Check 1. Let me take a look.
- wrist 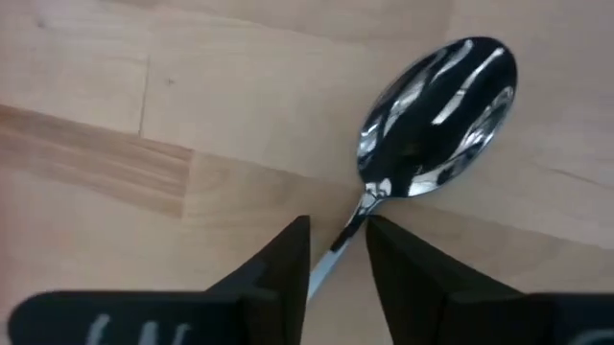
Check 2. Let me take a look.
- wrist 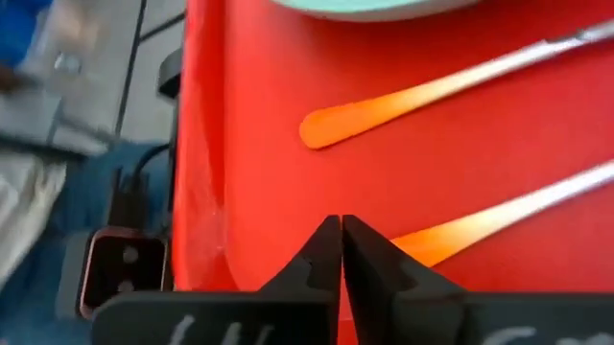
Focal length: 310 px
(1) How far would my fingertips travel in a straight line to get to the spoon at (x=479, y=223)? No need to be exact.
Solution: 2 inches.
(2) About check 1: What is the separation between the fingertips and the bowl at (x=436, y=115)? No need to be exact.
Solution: 2 inches.
